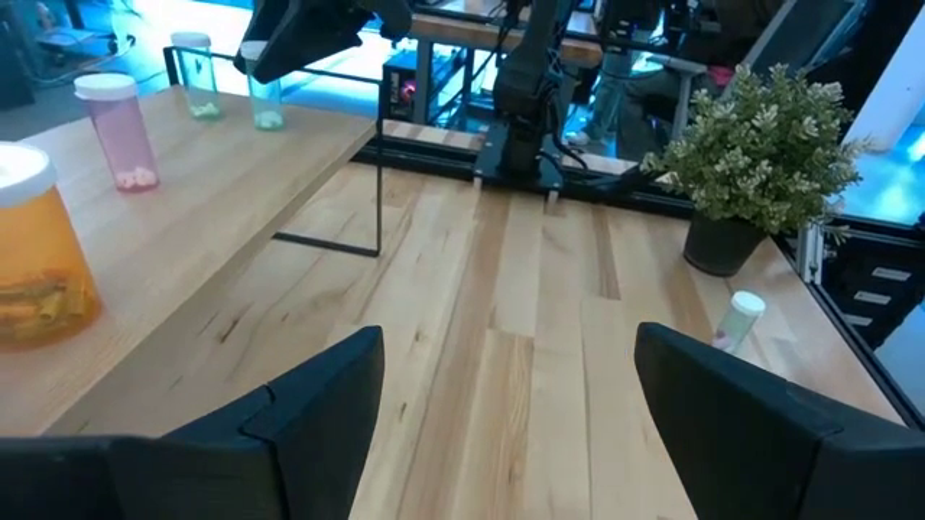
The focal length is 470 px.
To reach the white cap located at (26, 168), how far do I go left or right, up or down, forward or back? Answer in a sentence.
Seen from the gripper's frame, the fingertips reach the white cap located at (26, 168) by moving 16.1 centimeters left, 3.2 centimeters up and 6.3 centimeters forward.
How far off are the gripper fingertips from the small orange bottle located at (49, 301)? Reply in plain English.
Straight-line range from the fingertips to the small orange bottle located at (49, 301): 17.9 centimeters.
